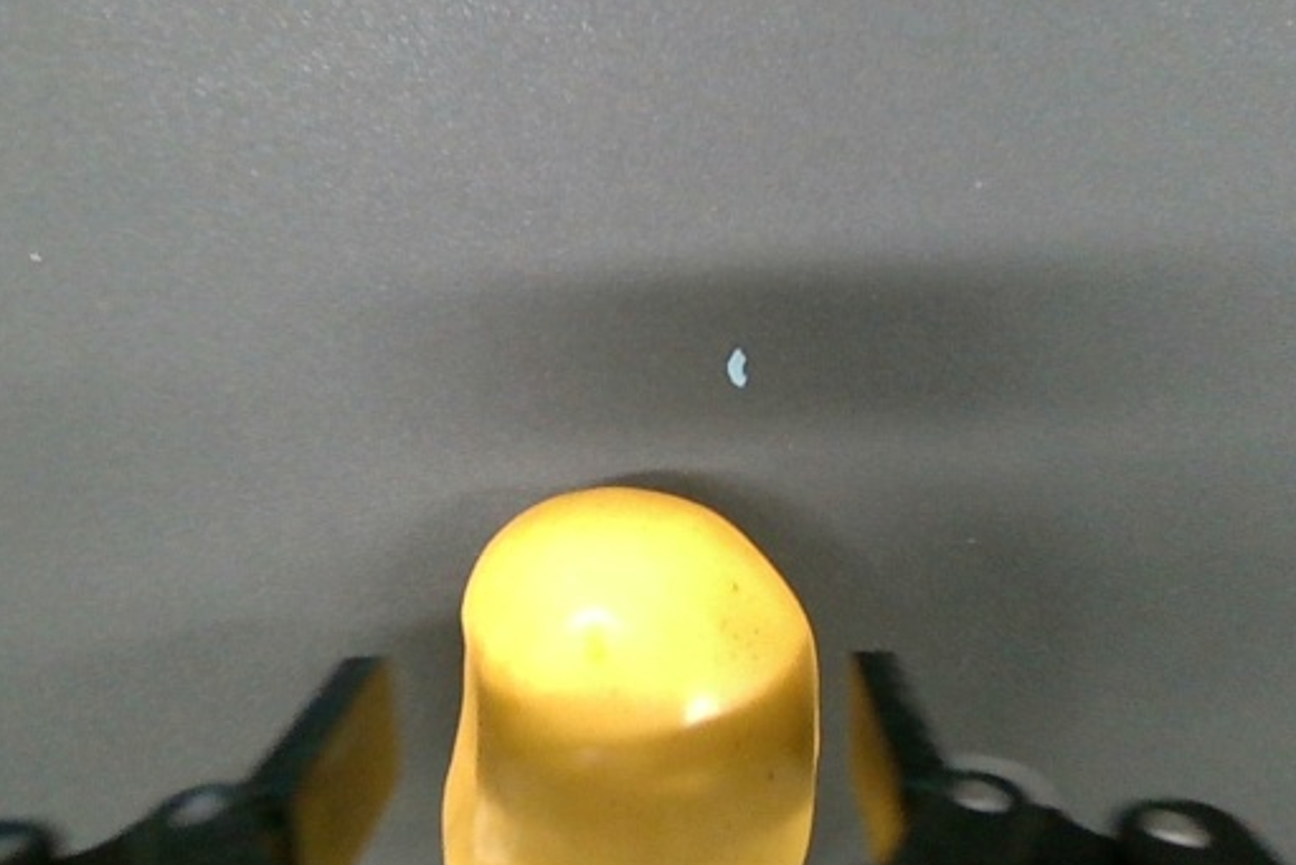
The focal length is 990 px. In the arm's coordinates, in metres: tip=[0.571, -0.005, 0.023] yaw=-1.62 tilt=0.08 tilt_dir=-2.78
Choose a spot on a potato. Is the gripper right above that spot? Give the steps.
Potato: at (632, 736)
Spot straight below the gripper: (623, 735)
Offset right in the picture: about 0.002 m
Offset up in the picture: about 0.015 m
Picture right, in the arm's axes = (cos(yaw), sin(yaw)) = (cos(-1.62), sin(-1.62)) = (-0.049, -0.999)
Picture up, in the arm's axes = (-sin(yaw), cos(yaw)) = (0.999, -0.049)
Move = offset right * picture right + offset up * picture up = 0.002 * (-0.049, -0.999) + 0.015 * (0.999, -0.049) = (0.015, -0.003) m
Target = tip + move = (0.571, -0.005) + (0.015, -0.003) = (0.586, -0.008) m
Length of the move = sqrt(0.015^2 + (-0.003)^2) = 0.015 m
Lined up (within 0.02 m)? 0.015 < 0.02, so yes
